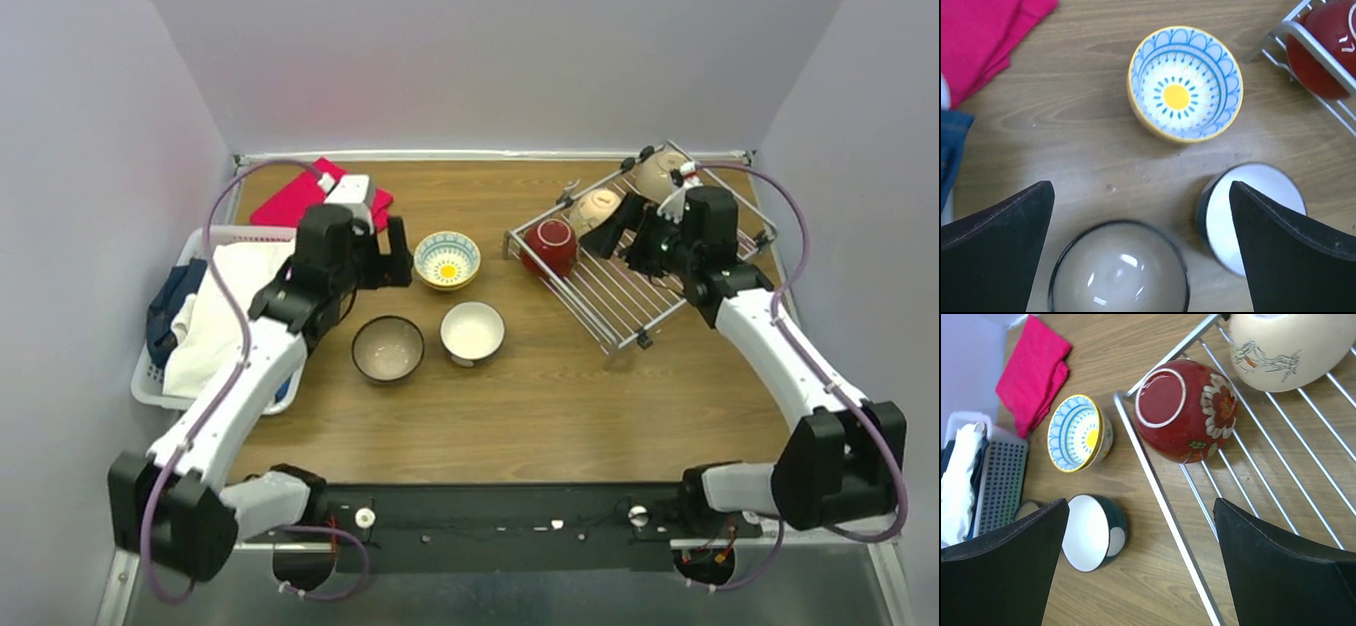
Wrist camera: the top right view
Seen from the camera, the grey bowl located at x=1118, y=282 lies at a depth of 0.335 meters.
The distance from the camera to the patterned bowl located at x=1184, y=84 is 0.362 meters.
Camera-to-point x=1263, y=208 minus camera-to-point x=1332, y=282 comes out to 0.042 meters.
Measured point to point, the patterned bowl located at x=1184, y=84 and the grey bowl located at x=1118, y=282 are 0.231 meters apart.
